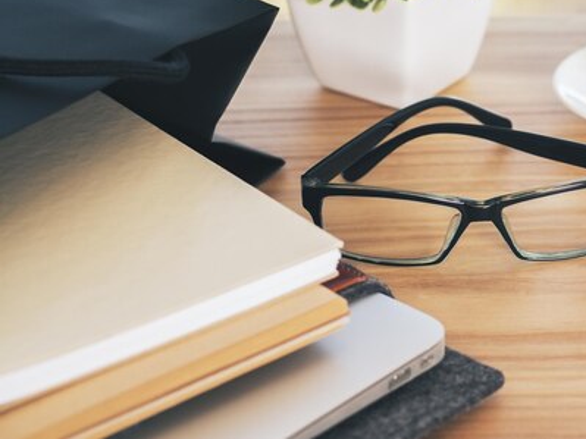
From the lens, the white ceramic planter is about 81 centimeters away.
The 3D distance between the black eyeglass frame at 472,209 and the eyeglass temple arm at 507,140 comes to 8 centimeters.
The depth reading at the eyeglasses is 74 centimeters.
